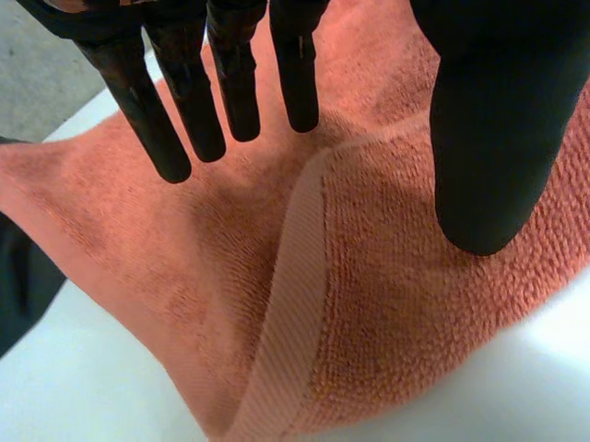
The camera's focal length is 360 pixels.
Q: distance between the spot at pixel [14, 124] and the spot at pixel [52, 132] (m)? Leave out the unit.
0.044

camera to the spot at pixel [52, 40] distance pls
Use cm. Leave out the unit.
49.3

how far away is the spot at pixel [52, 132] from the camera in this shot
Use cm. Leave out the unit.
52.9

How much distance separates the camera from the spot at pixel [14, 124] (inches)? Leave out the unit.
19.7

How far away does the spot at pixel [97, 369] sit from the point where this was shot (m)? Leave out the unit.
0.189

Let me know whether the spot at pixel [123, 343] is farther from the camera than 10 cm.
yes

